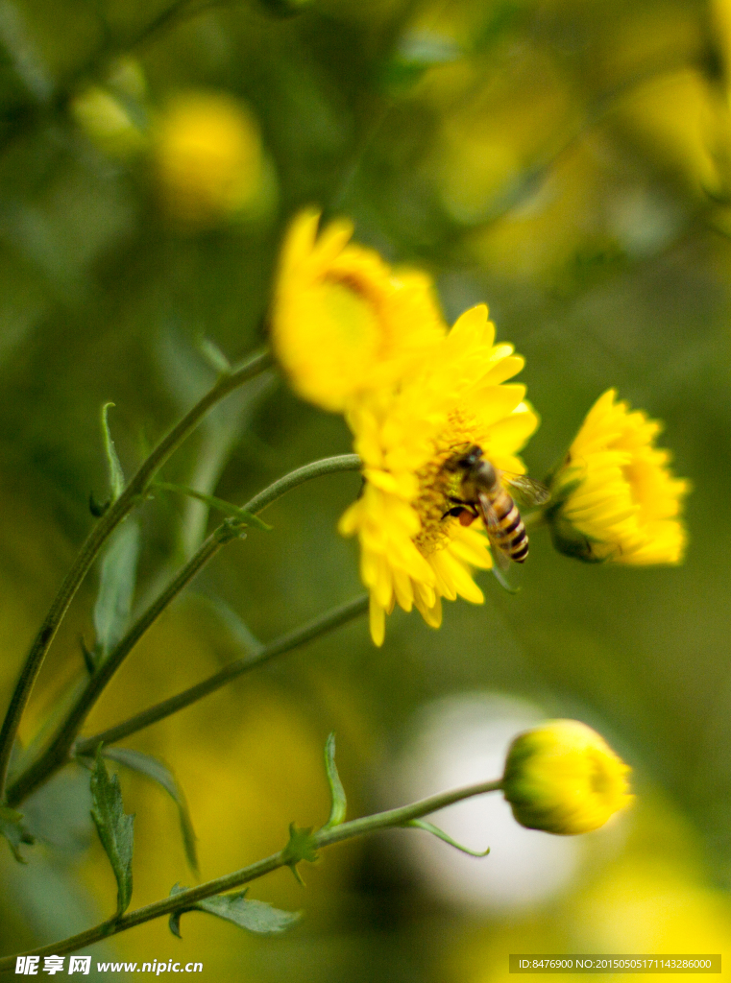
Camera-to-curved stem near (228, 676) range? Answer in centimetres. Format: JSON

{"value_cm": 11.6}

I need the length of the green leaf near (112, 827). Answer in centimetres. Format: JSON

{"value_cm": 1.4}

